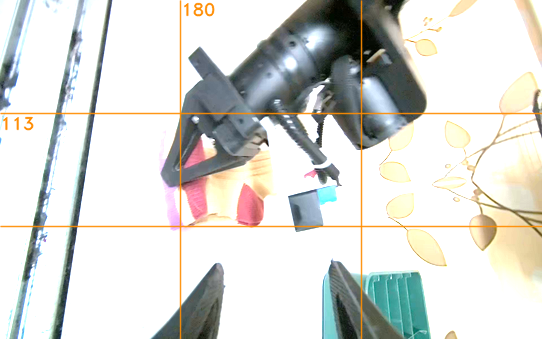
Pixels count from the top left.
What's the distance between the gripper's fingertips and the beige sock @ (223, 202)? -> About 0.151 m.
